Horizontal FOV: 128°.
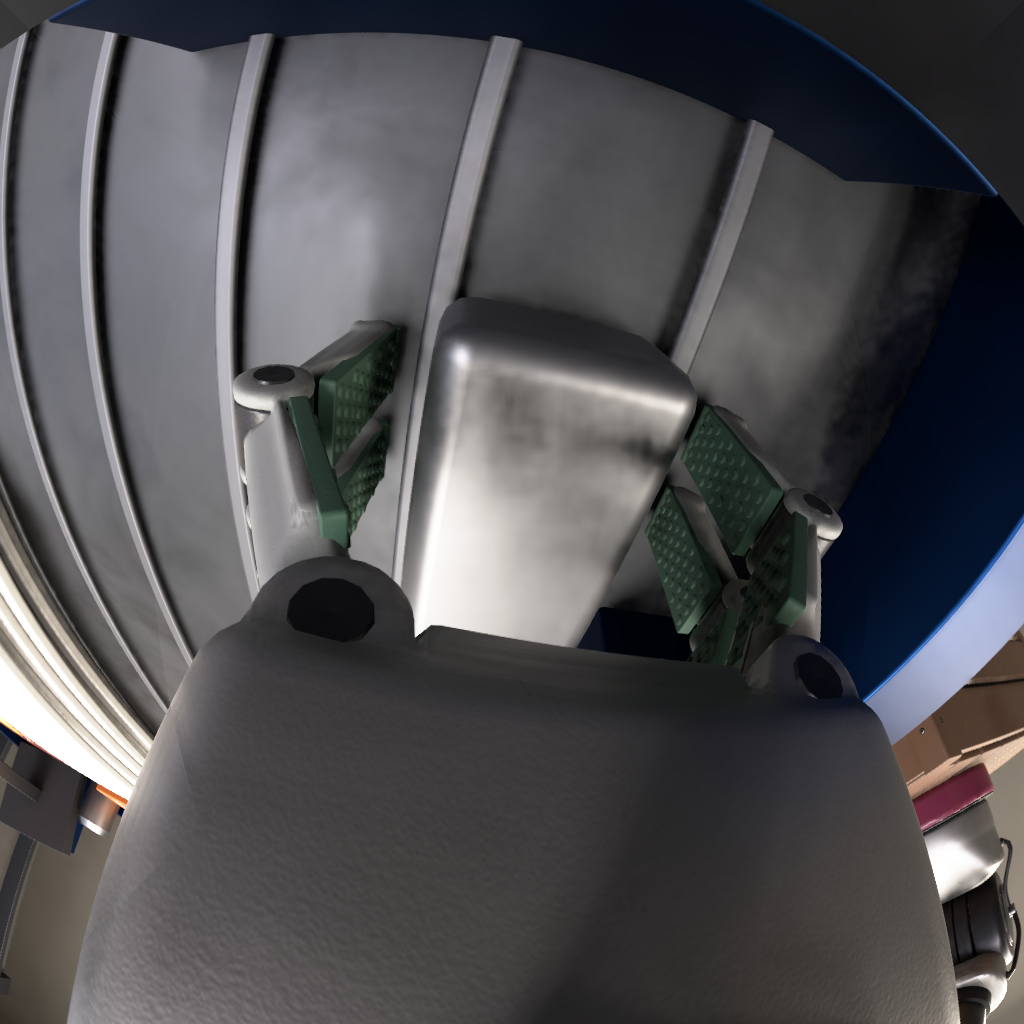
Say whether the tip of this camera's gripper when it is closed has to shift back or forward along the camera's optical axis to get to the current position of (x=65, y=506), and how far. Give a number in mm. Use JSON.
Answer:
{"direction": "forward", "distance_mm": 40}

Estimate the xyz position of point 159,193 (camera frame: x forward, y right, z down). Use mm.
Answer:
(90, -112, -101)

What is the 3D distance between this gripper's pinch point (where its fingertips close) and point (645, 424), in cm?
4.0

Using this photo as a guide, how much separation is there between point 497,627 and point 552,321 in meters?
0.085

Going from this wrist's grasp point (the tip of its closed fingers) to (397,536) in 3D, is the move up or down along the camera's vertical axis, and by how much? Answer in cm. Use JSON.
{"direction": "down", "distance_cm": 2.5}

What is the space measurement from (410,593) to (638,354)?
0.084 metres

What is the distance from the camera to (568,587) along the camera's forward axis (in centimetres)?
12.3

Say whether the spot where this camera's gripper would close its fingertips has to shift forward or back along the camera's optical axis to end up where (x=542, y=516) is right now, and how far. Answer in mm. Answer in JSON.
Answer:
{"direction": "back", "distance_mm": 21}

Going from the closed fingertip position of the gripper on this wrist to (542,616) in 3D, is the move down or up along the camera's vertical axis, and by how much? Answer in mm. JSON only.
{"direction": "down", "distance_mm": 47}

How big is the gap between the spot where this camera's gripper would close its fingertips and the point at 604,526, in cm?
3.1

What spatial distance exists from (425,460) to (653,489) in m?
0.053

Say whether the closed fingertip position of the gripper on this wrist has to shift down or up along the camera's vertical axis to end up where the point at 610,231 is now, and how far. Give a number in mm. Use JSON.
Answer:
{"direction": "up", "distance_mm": 58}

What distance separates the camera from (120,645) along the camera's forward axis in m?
0.245

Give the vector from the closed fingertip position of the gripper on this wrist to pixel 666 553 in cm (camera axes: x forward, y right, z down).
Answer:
(0.7, 4.0, 2.9)

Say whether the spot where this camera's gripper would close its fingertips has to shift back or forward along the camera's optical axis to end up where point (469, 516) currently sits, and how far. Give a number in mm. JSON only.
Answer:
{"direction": "back", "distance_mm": 23}

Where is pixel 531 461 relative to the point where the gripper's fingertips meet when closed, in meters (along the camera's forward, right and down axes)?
(-0.031, -0.003, 0.006)

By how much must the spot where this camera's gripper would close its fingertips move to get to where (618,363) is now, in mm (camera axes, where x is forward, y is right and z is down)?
(-40, 14, -13)

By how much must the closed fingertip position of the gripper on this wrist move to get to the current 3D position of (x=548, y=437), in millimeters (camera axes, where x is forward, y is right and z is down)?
(-34, 0, 1)

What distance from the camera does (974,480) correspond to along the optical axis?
8.9 cm

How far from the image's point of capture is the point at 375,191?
0.322 feet
